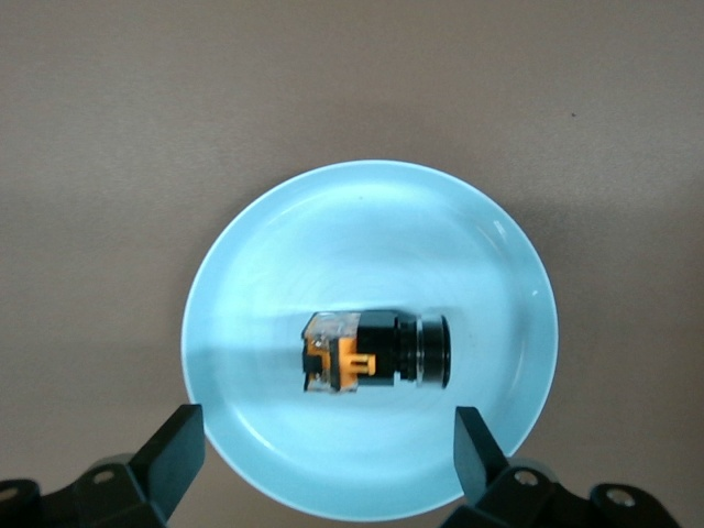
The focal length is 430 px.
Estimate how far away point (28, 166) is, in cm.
20.5
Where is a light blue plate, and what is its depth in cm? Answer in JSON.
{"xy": [355, 235], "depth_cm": 21.4}
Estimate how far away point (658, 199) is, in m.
0.23
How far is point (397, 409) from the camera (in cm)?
23.2
